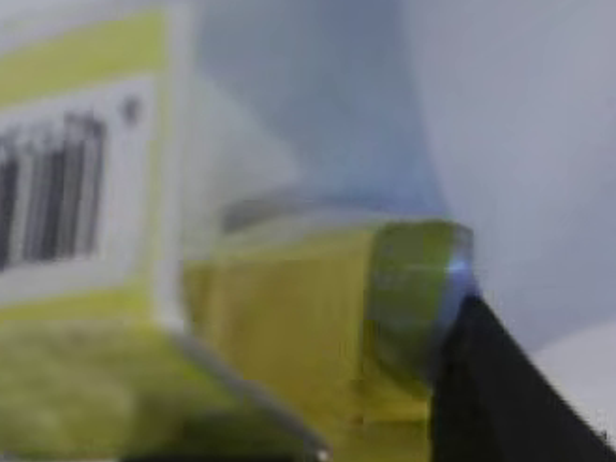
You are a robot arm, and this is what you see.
point <17, 363> depth value (centimetres): 7.2
depth at point <470, 274> (centimetres): 11.3
spatial distance point <371, 55> to point <521, 109> (centimetres): 1.8
point <598, 88> depth (centimetres): 10.0
viewer distance to point <371, 55> (centimetres): 10.1
depth to point <201, 27> (centimetres): 10.1
distance between point <598, 88> and point <326, 154> (centimetres): 3.2
distance camera to point <521, 109> (centimetres): 10.3
